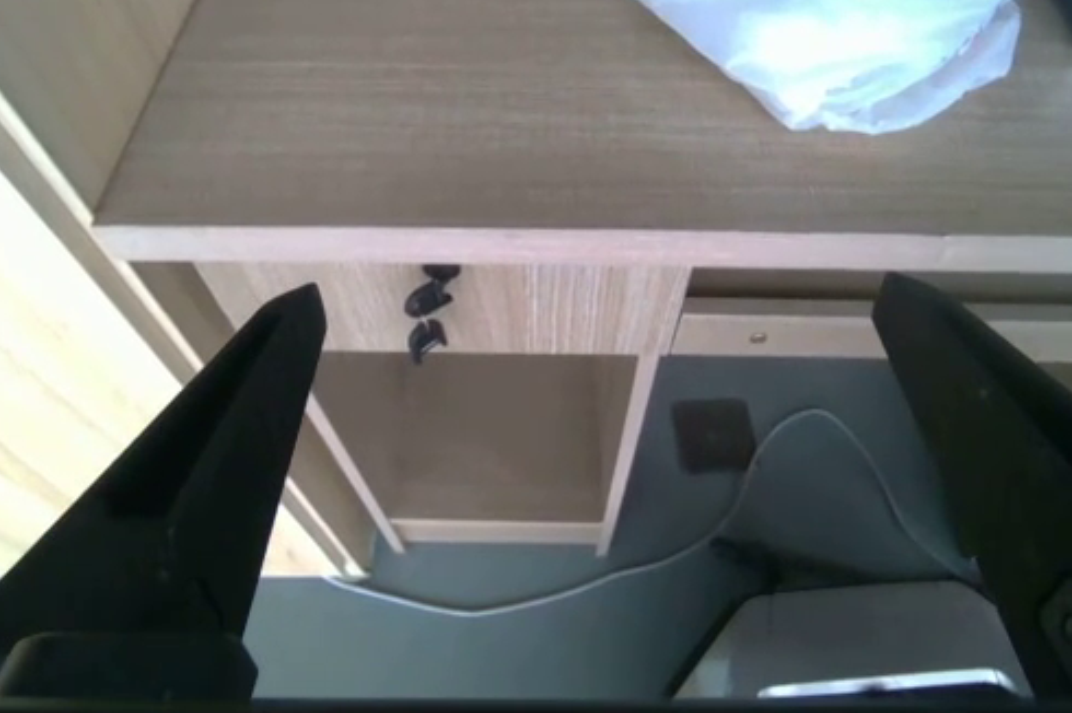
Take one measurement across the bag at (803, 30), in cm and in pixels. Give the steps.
Real size ≈ 18.1 cm
Edge pixels: (674, 30), (1018, 30)
Size in the image = 1018 - 674 = 344 px
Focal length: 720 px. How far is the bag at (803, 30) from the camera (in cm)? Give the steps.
Distance = focal length * real size / size in the image = 720 * 18.1 / 344 = 37.9 cm
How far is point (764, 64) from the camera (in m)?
0.357
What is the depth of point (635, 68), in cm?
41.2
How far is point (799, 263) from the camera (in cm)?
35.9
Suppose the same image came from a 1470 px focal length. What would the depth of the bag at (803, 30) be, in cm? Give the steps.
Distance = focal length * real size / size in the image = 1470 * 18.1 / 344 = 77.3 cm
